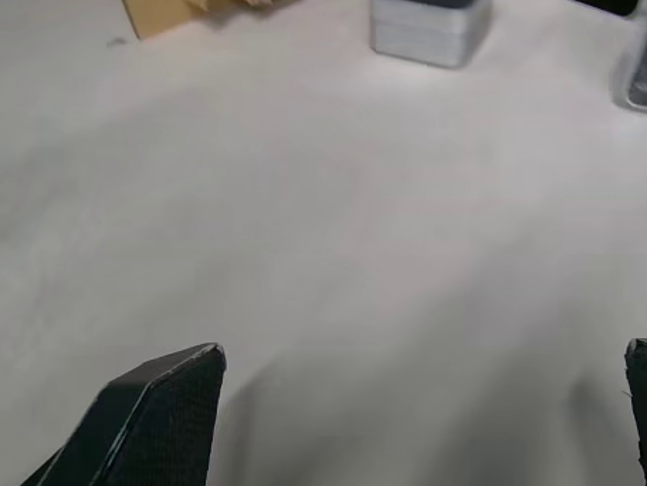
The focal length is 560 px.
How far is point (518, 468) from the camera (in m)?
0.117
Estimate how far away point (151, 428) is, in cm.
7.0
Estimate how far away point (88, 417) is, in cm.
6.9
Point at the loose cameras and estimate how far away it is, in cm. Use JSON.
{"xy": [432, 19], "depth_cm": 21.5}
